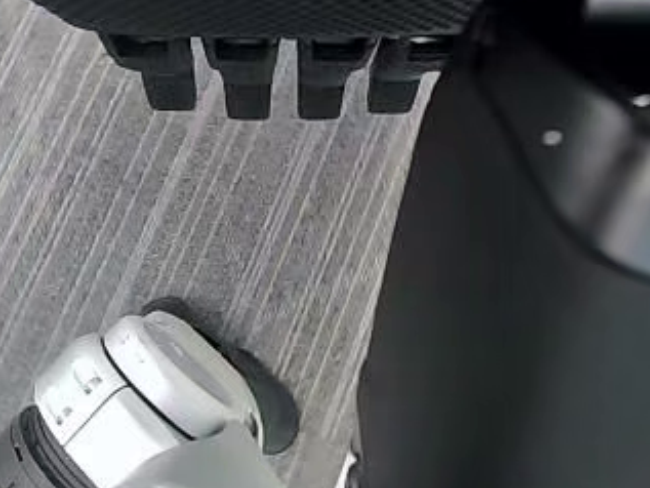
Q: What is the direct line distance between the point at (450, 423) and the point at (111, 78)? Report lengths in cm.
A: 61.3
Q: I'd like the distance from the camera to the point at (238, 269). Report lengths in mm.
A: 630
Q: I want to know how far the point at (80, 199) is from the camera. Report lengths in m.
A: 0.597
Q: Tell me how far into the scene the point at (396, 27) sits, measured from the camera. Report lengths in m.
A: 0.079
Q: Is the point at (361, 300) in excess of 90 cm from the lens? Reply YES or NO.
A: NO
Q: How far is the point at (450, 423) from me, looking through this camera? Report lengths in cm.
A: 6.3
